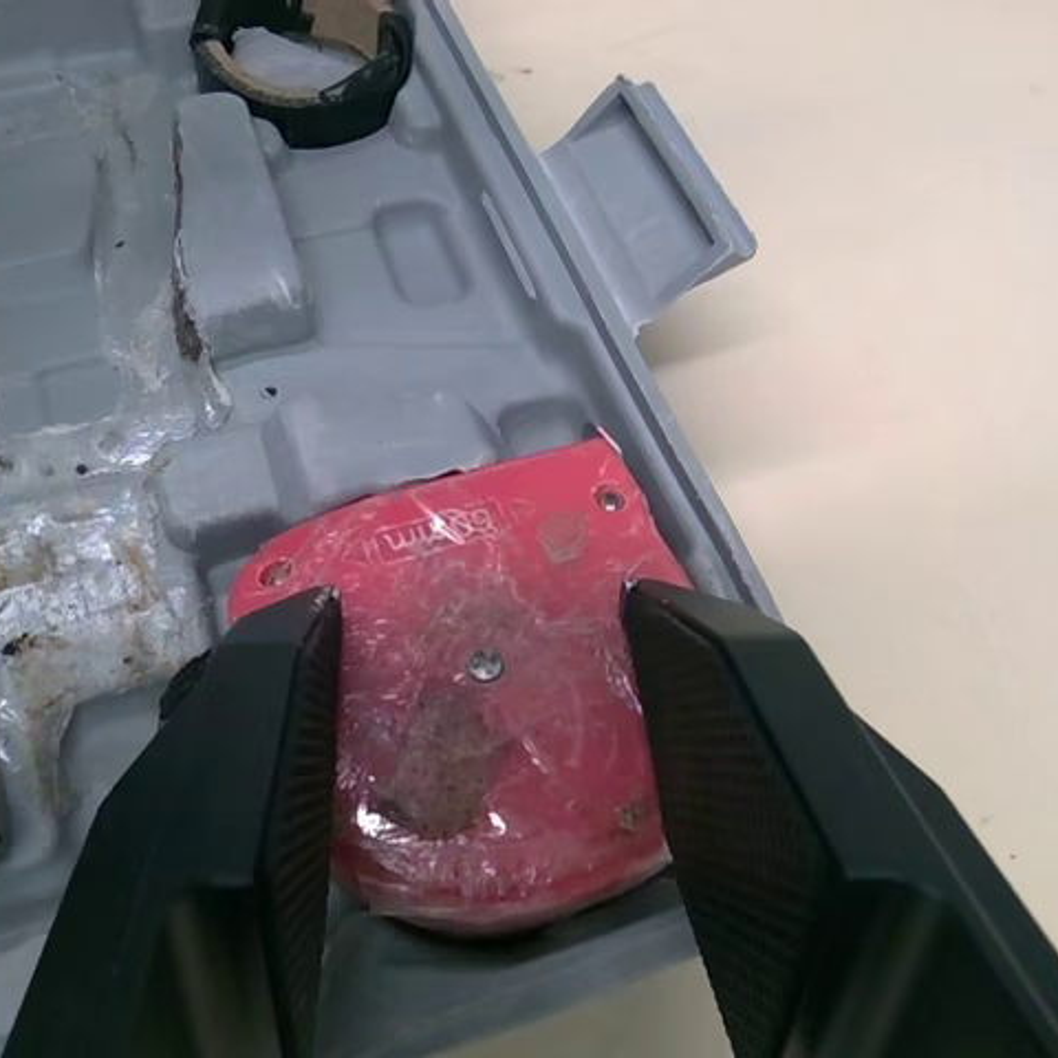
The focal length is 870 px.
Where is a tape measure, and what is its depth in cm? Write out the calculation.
Pixel: (450, 598)
Edge pixels: (412, 485), (587, 904)
Span in pixels = sqrt((587 - 412)^2 + (904 - 485)^2) = 454 px
Physical span ≈ 5.2 cm
Distance from the camera = focal length * physical span / span in pixels = 870 * 5.2 / 454 = 10.0 cm
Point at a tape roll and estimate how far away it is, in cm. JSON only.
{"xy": [322, 115], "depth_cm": 16.3}
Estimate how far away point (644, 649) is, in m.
0.094
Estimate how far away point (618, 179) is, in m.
0.141
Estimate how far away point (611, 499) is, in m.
0.110
